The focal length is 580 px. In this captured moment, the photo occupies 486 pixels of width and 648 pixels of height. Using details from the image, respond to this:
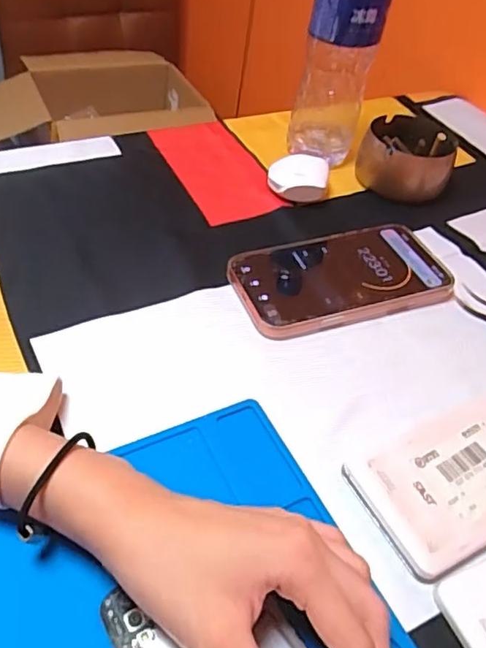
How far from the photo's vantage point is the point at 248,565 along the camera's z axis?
0.776ft

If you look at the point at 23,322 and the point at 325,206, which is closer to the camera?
the point at 23,322

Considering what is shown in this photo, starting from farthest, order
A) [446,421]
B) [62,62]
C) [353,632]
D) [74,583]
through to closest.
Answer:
[62,62], [446,421], [74,583], [353,632]

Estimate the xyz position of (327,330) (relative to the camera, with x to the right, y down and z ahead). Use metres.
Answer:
(0.059, 0.004, 0.414)

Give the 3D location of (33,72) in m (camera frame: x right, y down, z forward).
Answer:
(-0.395, -0.474, 1.046)

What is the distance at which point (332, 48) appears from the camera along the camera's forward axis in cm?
49.0

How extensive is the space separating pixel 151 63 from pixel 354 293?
0.926m

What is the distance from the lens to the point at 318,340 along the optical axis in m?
0.412

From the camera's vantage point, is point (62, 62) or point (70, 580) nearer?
point (70, 580)

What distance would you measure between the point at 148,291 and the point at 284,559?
9.07 inches

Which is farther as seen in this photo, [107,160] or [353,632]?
[107,160]

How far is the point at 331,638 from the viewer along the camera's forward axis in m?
0.234

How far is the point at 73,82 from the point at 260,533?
1.003m

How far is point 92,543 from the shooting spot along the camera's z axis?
0.252 m

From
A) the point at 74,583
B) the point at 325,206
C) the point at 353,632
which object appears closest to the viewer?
the point at 353,632

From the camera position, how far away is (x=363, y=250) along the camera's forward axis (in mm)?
460

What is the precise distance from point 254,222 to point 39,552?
0.304 m

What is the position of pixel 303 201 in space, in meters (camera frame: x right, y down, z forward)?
(0.054, -0.110, 0.512)

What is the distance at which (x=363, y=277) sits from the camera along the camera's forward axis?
44.0 cm

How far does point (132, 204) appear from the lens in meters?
0.500

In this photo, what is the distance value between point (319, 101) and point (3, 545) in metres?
0.453

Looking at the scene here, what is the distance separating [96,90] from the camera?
1.021 m

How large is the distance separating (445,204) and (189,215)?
243 mm
